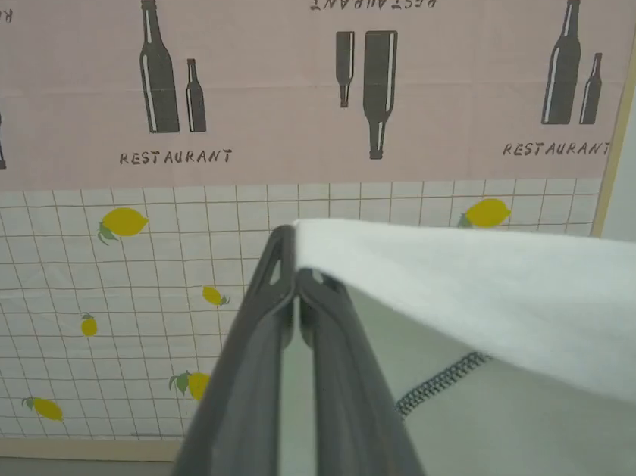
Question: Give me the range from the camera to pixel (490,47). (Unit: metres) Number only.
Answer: 0.544

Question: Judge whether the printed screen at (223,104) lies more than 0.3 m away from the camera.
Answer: yes

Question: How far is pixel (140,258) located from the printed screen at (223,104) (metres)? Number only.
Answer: 0.297

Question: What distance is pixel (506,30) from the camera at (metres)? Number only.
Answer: 0.540

